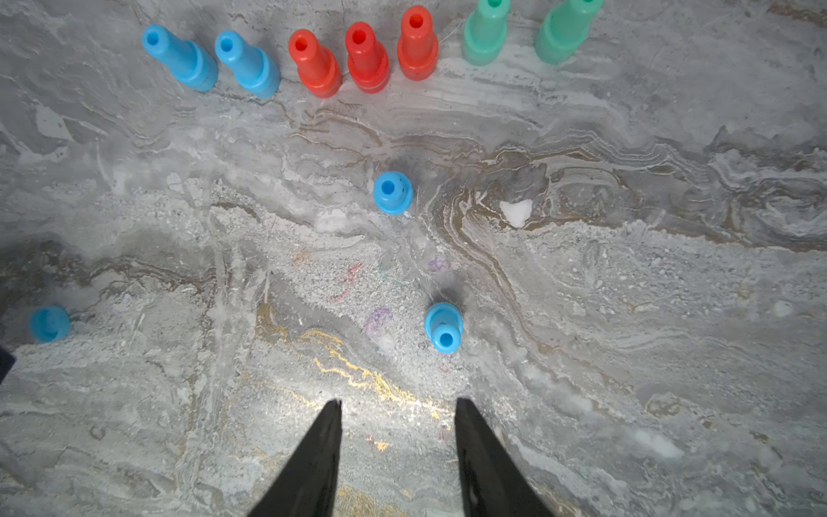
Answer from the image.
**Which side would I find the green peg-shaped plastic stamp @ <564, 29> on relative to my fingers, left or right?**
right

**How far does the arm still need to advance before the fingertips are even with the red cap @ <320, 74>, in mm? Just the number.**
145

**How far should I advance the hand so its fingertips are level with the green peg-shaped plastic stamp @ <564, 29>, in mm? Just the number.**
141

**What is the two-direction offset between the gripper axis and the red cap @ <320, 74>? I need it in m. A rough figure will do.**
left by 0.05, up by 0.10

